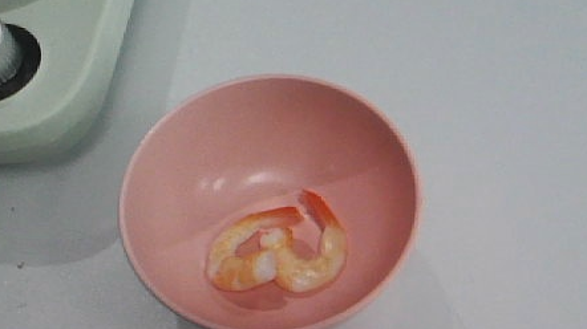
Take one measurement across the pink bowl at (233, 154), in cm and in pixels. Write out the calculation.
True size ~ 13.3 cm
Edge pixels: (120, 207), (419, 207)
Size in pixels = 419 - 120 = 299 px
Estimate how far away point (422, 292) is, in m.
0.34
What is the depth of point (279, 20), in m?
0.42
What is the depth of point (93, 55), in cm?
33.2
